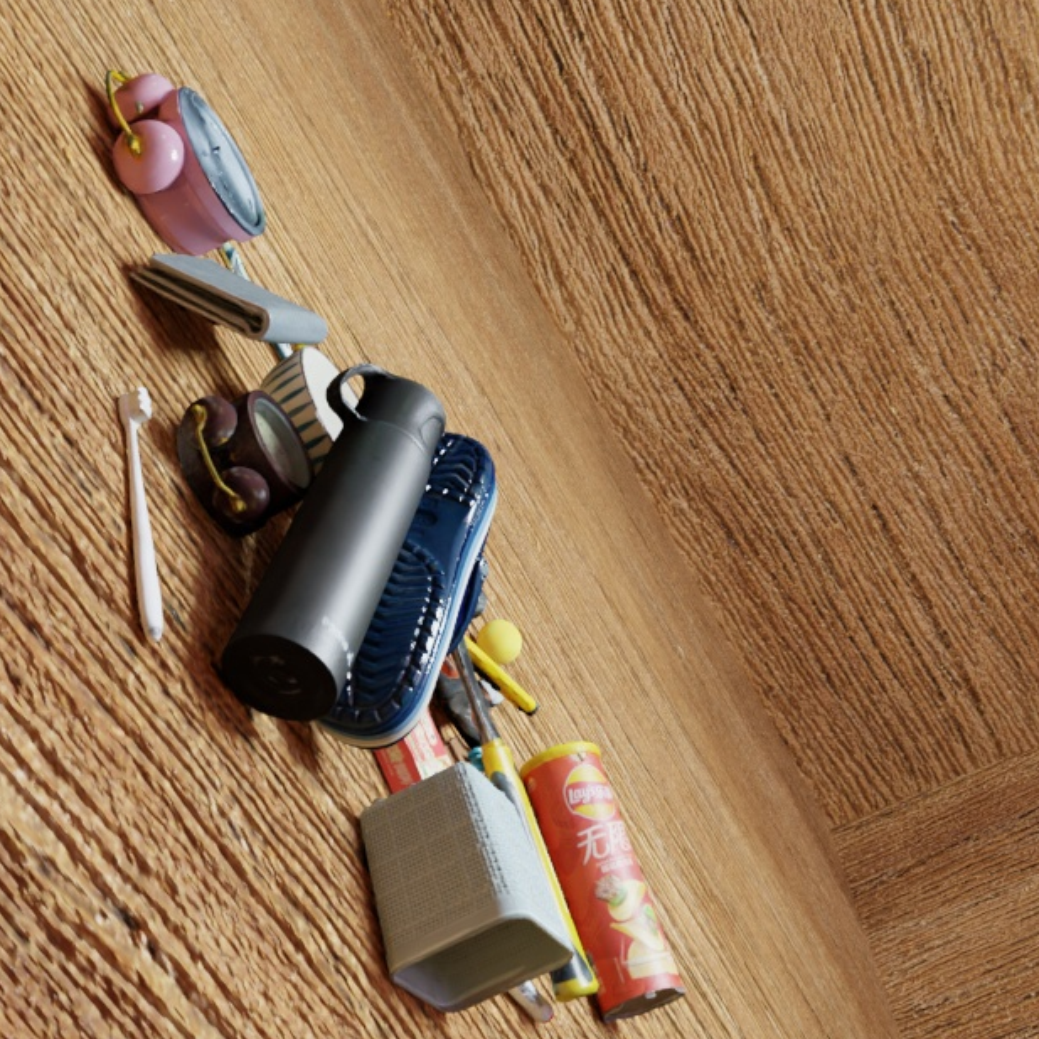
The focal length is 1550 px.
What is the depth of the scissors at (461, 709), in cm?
127.0
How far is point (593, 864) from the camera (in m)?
1.226
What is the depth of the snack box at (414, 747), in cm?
104.4
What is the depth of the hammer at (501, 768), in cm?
110.5
